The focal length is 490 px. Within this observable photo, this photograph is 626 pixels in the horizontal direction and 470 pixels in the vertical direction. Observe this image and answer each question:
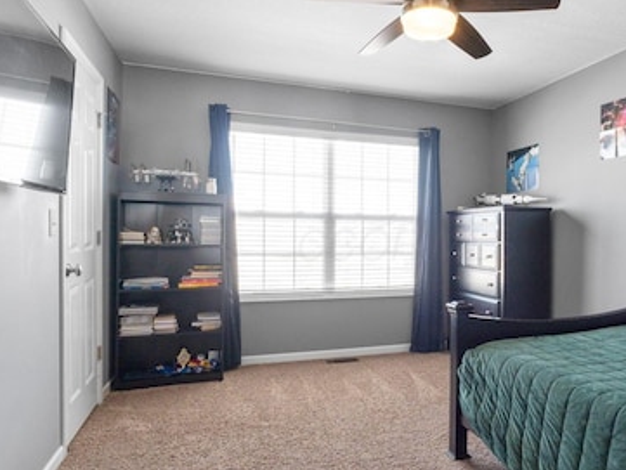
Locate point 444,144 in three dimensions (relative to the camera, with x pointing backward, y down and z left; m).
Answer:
(-4.74, -0.91, -1.34)

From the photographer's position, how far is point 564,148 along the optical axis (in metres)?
3.71

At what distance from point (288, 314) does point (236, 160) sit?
1.43 metres

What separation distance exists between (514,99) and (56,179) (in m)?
3.85

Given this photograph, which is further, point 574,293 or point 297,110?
point 297,110

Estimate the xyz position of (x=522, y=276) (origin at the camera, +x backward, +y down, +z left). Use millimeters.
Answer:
(-3707, 340, -1713)

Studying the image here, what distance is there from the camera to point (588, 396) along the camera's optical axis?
1.52 metres

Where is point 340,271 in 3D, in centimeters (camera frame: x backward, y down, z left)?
(-461, 35, -29)

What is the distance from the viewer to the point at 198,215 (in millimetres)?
4286

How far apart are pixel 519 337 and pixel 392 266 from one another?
7.78ft

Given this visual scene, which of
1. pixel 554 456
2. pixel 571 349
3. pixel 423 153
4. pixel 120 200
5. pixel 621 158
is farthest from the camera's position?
pixel 423 153

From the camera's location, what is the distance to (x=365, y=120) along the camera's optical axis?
4.57 metres

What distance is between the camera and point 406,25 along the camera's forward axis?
2.20 m

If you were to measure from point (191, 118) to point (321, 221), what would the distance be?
4.53ft

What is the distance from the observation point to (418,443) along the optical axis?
2.58m

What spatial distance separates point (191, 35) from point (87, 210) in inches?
52.9

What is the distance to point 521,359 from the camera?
197 cm

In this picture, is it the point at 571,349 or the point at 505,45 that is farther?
the point at 505,45

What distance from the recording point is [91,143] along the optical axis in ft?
11.1

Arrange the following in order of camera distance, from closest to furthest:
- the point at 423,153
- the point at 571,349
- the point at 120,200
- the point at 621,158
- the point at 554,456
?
1. the point at 554,456
2. the point at 571,349
3. the point at 621,158
4. the point at 120,200
5. the point at 423,153

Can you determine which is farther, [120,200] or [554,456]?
[120,200]

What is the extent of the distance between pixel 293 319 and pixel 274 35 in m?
2.36

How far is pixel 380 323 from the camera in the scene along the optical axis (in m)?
4.61
